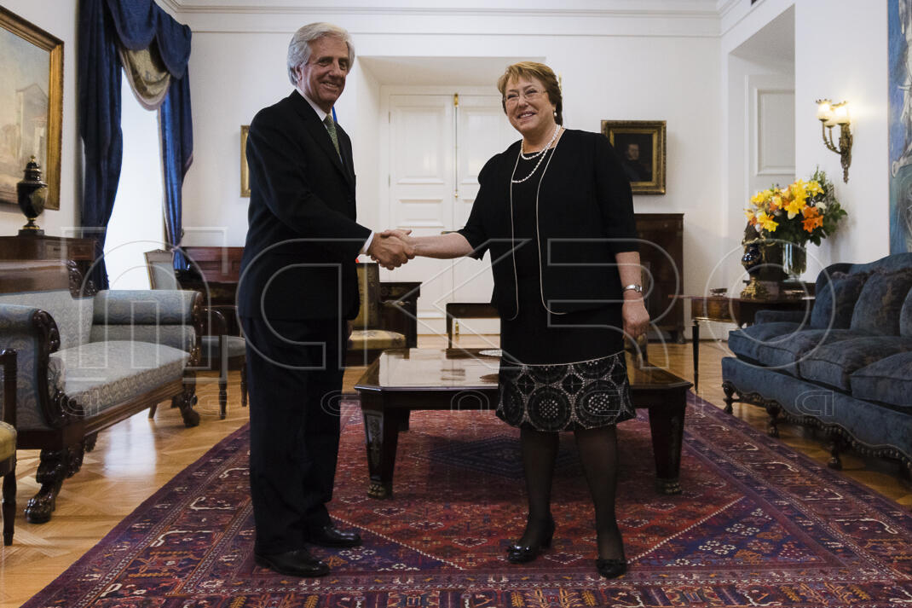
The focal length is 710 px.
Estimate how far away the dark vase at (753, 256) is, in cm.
471.1
